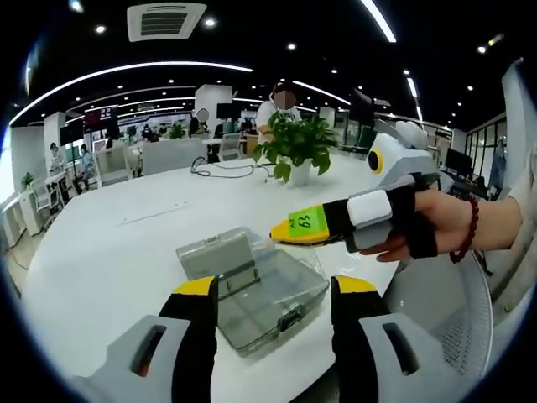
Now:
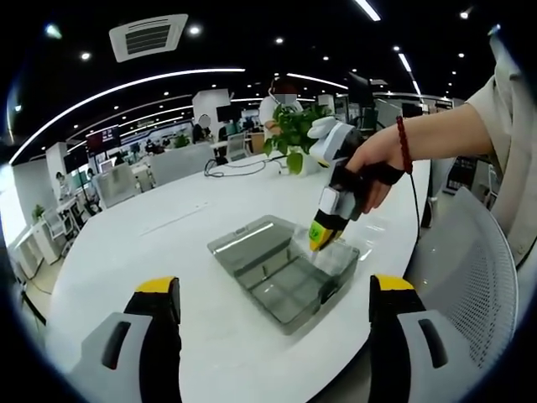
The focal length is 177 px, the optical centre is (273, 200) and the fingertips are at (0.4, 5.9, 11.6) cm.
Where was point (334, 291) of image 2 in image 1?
[296, 320]
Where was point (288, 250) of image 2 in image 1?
[255, 269]
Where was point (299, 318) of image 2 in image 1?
[255, 343]
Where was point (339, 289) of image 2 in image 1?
[302, 318]
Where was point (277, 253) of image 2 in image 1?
[243, 271]
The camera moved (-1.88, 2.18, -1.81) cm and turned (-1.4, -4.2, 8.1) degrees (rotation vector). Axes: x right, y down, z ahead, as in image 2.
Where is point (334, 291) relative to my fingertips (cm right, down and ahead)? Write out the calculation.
Match in image 1: (296, 320)
Lens distortion: too large to triangulate
Estimated depth ≈ 21.7 cm
Right of the camera ≈ 8.7 cm
Down from the camera ≈ 12.9 cm
From the fingertips = (right, down, depth) - fingertips = (8.7, 12.9, 21.7) - (0.4, 5.9, 11.6) = (8.3, 7.0, 10.1) cm
Is that point where the fingertips would close? no
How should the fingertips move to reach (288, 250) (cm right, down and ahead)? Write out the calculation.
Match in image 1: (255, 269)
Lens distortion: too large to triangulate
Estimated depth ≈ 30.2 cm
Right of the camera ≈ 2.7 cm
Down from the camera ≈ 8.8 cm
From the fingertips = (right, down, depth) - fingertips = (2.7, 8.8, 30.2) - (0.4, 5.9, 11.6) = (2.3, 2.9, 18.6) cm
Is that point where the fingertips would close? no
